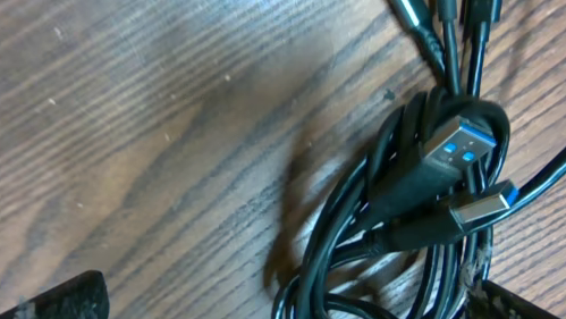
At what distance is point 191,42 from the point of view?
0.134 meters

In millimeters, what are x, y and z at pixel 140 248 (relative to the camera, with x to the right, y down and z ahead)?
(-60, 37, 155)

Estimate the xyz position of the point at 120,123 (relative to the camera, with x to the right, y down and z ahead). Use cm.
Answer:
(-6.1, -1.4, 14.0)

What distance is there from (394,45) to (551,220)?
11.6cm

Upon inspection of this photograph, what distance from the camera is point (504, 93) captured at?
15.0cm

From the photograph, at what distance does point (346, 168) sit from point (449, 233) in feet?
0.195

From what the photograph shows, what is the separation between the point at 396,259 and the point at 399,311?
1.17 inches

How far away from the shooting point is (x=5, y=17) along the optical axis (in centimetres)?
12.7

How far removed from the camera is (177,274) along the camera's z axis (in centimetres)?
16.0

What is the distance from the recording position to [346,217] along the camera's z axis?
0.125m

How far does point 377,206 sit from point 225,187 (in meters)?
0.065

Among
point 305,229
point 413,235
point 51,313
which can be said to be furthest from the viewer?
point 305,229

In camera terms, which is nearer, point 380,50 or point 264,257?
point 380,50

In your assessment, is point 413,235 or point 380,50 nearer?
point 413,235

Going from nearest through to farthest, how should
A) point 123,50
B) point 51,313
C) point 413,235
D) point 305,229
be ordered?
point 51,313, point 413,235, point 123,50, point 305,229

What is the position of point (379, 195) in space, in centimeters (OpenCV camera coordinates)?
(2.9, 1.1, 11.1)

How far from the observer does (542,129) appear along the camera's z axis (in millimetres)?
156

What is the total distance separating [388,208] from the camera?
11.0 cm

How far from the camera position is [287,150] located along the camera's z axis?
148mm

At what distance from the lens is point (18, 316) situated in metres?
0.069

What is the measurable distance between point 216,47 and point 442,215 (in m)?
0.095

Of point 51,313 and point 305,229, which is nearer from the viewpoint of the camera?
point 51,313
